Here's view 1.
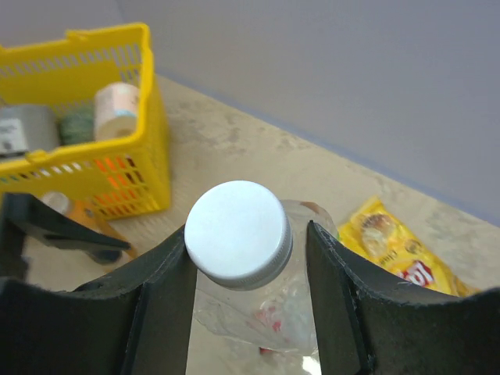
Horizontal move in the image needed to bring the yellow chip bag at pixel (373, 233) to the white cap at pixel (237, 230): left.
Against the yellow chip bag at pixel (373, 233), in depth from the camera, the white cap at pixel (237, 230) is closer.
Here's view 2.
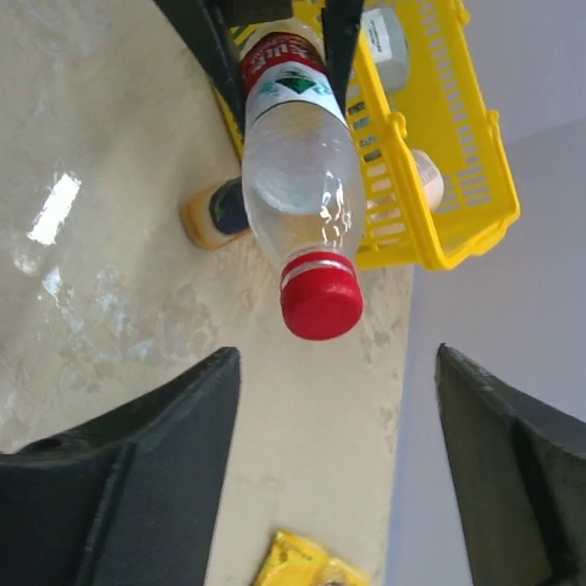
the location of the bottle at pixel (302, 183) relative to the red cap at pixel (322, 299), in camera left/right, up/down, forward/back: 1 cm left, 5 cm up and 3 cm forward
